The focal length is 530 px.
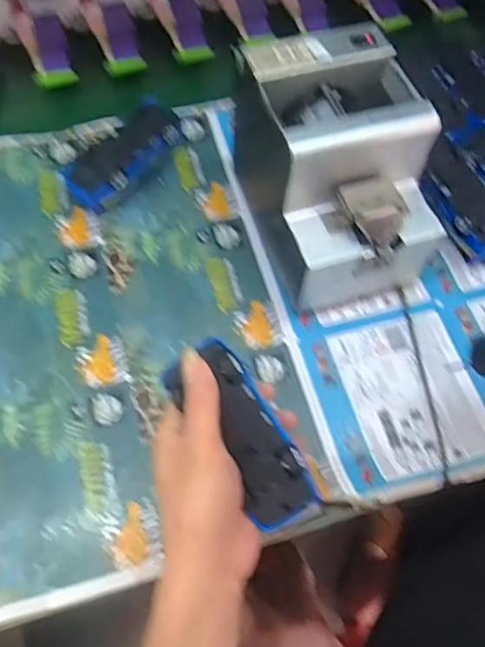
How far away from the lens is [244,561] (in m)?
0.33

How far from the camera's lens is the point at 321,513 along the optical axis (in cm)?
40.2

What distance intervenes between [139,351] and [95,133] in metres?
0.27

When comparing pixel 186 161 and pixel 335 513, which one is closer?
pixel 335 513

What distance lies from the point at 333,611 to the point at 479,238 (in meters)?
0.81

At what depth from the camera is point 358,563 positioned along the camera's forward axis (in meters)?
1.01

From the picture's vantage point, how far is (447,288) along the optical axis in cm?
50.5

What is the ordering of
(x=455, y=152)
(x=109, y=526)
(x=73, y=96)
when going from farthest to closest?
1. (x=73, y=96)
2. (x=455, y=152)
3. (x=109, y=526)

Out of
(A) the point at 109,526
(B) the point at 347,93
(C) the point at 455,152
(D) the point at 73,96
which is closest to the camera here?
(A) the point at 109,526

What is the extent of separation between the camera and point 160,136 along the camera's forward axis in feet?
1.72

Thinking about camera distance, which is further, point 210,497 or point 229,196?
point 229,196

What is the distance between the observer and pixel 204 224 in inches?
20.66

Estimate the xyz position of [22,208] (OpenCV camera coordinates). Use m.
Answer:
(-0.218, -0.114, 0.521)

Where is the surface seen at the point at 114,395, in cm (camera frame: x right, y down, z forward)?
(-10.7, 6.1, 44.0)

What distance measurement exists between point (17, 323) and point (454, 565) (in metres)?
0.56

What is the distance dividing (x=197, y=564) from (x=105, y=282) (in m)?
0.28

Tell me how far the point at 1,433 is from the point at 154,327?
152 mm

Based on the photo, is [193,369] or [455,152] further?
[455,152]

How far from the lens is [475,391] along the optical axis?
1.484 feet

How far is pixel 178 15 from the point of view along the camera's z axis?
650mm

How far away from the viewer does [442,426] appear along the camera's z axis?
1.431ft

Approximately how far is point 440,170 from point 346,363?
0.711 feet

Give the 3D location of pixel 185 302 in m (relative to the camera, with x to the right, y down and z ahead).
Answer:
(-0.053, -0.020, 0.486)
